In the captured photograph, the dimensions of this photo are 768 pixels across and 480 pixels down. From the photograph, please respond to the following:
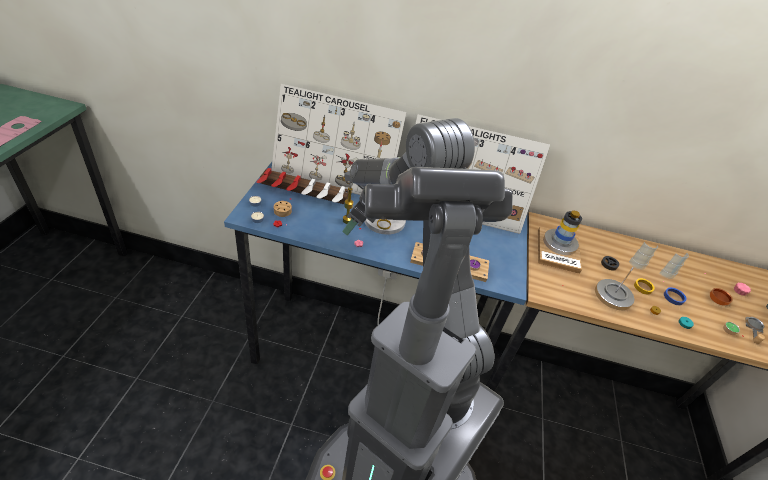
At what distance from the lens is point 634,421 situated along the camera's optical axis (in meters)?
1.992

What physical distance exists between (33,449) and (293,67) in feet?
5.224

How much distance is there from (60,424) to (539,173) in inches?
74.70

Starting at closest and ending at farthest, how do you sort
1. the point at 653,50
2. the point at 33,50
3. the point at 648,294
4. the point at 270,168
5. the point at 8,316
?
1. the point at 653,50
2. the point at 648,294
3. the point at 270,168
4. the point at 33,50
5. the point at 8,316

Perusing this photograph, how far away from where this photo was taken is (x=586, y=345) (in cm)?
203.9

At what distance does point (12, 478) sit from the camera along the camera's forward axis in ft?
5.083

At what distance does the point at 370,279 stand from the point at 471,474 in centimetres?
89.6

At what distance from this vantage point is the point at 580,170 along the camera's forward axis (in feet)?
4.989

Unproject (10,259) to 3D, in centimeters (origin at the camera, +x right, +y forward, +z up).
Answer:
(-177.3, 221.2, -9.3)

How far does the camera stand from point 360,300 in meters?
2.187

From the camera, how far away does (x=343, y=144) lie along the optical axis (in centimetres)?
154.5

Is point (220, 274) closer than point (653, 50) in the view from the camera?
No

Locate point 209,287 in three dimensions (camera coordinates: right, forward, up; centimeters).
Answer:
(-83.8, 223.7, -22.8)

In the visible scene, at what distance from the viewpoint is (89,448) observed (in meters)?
1.646

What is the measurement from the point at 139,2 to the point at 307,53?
0.574 meters

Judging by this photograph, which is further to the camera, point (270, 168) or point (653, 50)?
point (270, 168)

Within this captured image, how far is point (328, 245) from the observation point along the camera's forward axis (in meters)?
1.400

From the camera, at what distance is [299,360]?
2007 millimetres

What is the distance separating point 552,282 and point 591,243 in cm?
27.4

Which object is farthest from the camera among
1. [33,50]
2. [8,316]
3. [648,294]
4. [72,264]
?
[72,264]

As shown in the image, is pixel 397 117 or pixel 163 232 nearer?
pixel 397 117

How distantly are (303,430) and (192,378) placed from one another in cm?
50.6

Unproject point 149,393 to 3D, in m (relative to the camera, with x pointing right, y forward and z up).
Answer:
(-0.915, 1.819, -0.599)
